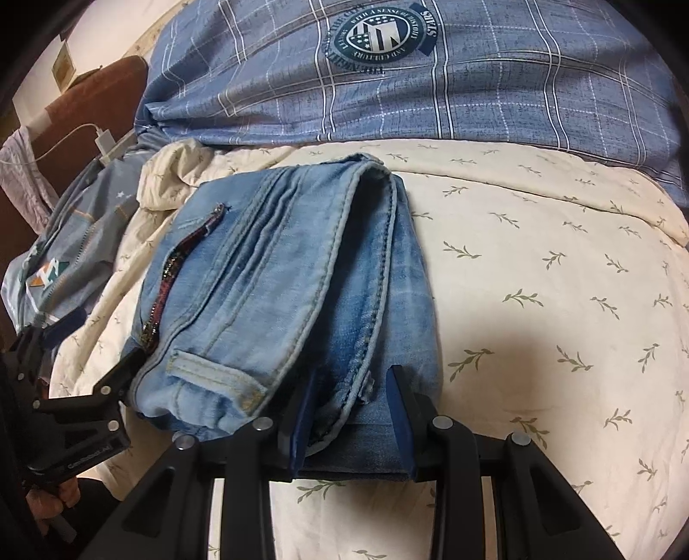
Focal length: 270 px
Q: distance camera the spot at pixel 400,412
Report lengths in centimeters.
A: The distance from the camera to the spot at pixel 400,412 comes out to 8.7 cm.
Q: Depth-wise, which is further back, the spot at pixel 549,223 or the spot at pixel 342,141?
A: In terms of distance to the camera, between the spot at pixel 549,223 and the spot at pixel 342,141 the larger belongs to the spot at pixel 342,141.
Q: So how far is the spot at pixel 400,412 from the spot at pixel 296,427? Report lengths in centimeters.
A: The straight-line distance between the spot at pixel 400,412 and the spot at pixel 296,427 is 3.6 cm.
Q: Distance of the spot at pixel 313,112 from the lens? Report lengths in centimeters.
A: The camera is separated from the spot at pixel 313,112 by 30.6 cm.
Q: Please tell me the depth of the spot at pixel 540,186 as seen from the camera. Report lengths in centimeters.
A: From the lens, the spot at pixel 540,186 is about 18.5 cm away.
